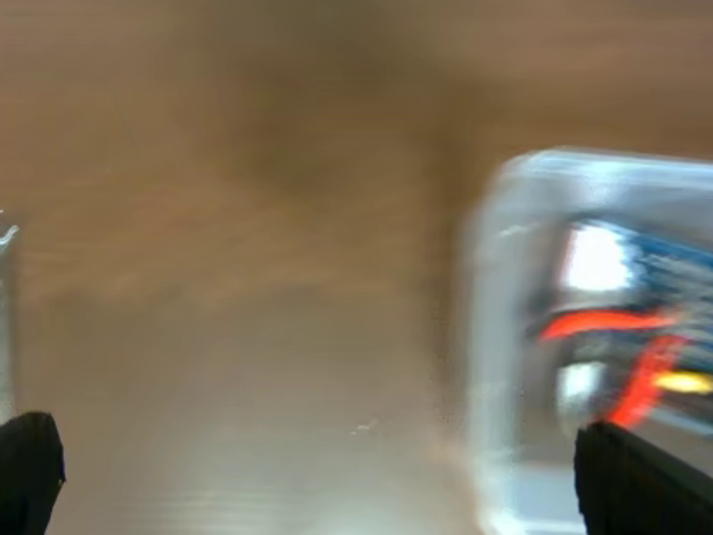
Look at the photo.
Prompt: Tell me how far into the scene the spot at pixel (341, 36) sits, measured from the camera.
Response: around 359mm

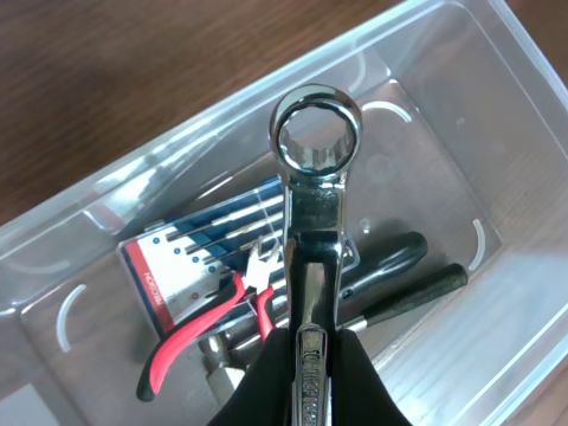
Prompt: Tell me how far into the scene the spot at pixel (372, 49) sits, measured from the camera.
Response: around 210mm

